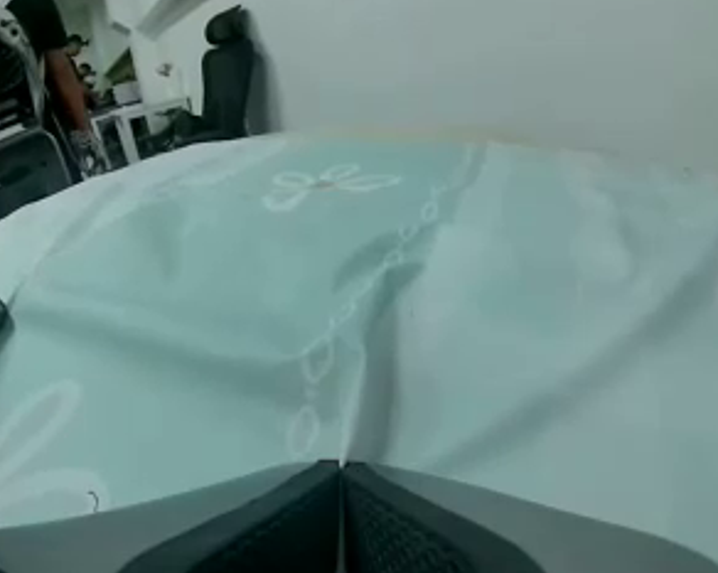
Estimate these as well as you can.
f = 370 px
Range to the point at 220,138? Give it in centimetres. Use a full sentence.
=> The point at 220,138 has a depth from the camera of 156.4 centimetres.
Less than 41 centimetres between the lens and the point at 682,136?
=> No
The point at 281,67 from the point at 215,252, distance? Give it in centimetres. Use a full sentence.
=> The 3D distance between the point at 281,67 and the point at 215,252 comes to 156.0 centimetres.
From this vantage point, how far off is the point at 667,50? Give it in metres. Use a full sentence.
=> The point at 667,50 sits 0.499 metres from the camera.
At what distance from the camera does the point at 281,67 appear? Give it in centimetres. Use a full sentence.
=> The z-distance from the camera to the point at 281,67 is 146.1 centimetres.
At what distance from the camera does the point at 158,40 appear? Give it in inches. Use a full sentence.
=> The depth of the point at 158,40 is 99.0 inches.
